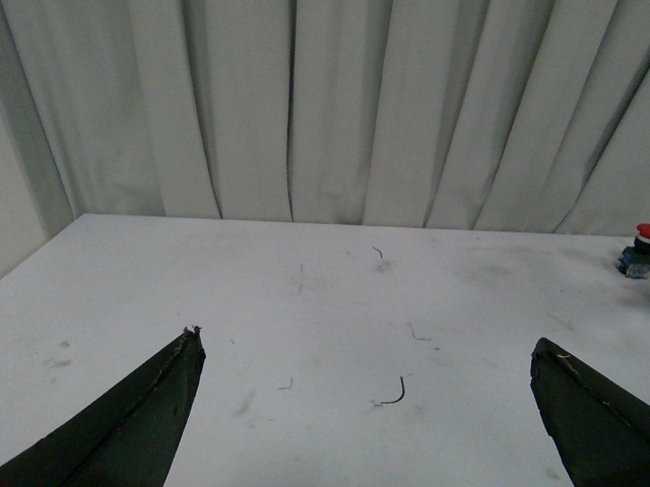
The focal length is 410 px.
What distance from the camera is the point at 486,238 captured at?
2.247 ft

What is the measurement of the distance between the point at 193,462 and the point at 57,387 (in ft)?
0.56

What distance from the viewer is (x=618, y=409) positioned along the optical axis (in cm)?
7.4

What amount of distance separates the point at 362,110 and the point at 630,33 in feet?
1.13

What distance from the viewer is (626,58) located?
0.52 metres

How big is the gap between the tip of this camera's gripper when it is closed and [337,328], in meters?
0.39

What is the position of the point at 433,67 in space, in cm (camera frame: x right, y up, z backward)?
(14.3, 24.3, -53.7)

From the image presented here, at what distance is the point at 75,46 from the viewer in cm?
53.7

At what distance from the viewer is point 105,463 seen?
0.06 m

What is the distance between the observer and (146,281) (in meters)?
0.55

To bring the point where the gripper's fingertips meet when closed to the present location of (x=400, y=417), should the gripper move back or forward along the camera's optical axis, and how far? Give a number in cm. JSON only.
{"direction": "forward", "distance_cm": 28.0}

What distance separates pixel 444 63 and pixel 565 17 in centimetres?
14.8

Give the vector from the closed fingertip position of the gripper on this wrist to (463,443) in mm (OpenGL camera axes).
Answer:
(115, -153, -259)

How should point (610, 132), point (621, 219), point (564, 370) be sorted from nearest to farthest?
point (564, 370) → point (610, 132) → point (621, 219)

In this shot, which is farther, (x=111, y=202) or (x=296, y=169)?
(x=111, y=202)

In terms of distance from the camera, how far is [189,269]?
1.892 ft

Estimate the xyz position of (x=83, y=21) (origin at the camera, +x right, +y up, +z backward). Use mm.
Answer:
(-314, 296, -521)

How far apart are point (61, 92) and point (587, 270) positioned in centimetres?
82.1

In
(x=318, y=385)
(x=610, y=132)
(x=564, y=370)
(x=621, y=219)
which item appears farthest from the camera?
(x=621, y=219)

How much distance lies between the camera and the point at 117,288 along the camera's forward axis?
0.54m

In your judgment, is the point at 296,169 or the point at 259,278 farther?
the point at 296,169

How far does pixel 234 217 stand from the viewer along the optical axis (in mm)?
702

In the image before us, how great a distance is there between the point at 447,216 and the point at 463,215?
2.8 centimetres

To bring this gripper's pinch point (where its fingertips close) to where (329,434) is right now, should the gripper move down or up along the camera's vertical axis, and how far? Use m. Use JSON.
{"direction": "down", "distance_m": 0.146}

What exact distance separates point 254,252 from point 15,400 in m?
0.33

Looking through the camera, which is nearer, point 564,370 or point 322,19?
point 564,370

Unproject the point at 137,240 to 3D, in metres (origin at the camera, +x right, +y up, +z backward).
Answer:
(-0.297, 0.013, -0.638)
